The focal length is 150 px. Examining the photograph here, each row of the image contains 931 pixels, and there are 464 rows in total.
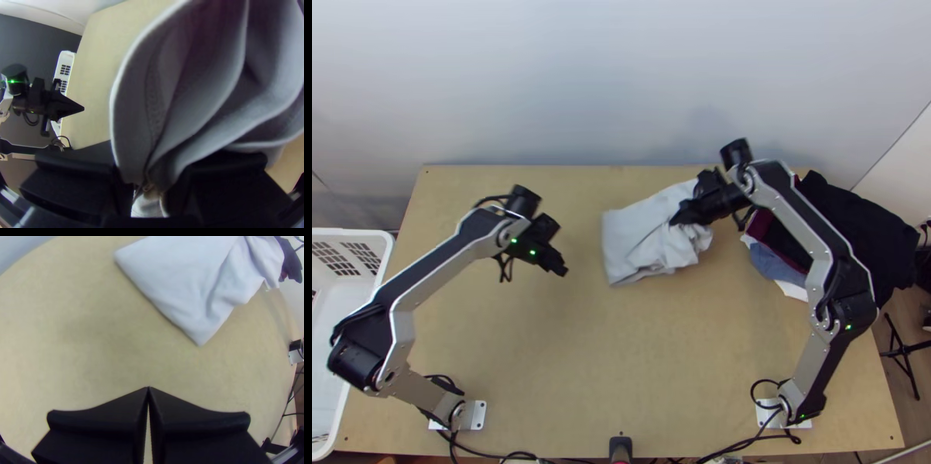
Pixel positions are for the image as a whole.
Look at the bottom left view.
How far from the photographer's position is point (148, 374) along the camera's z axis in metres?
0.20

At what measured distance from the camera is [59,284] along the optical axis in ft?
0.61

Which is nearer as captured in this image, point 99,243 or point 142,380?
point 142,380

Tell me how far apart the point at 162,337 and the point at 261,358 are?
10.20 inches

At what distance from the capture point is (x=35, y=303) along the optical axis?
0.17 metres

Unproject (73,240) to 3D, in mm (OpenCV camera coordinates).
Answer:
(-162, -231, 208)

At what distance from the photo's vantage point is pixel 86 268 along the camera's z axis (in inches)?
8.03

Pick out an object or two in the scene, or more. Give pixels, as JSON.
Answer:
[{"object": "t-shirt", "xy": [192, 282]}]

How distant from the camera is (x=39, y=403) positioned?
0.481 feet

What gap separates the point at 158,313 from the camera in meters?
0.22

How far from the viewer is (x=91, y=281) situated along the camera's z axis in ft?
0.66

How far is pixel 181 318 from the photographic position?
0.712 feet

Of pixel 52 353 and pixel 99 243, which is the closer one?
pixel 52 353

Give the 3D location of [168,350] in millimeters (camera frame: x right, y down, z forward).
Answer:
(25, 1, 214)

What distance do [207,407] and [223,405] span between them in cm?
3.8

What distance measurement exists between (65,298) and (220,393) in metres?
0.30

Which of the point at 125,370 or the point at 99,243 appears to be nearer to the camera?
the point at 125,370

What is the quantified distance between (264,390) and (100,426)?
374 millimetres
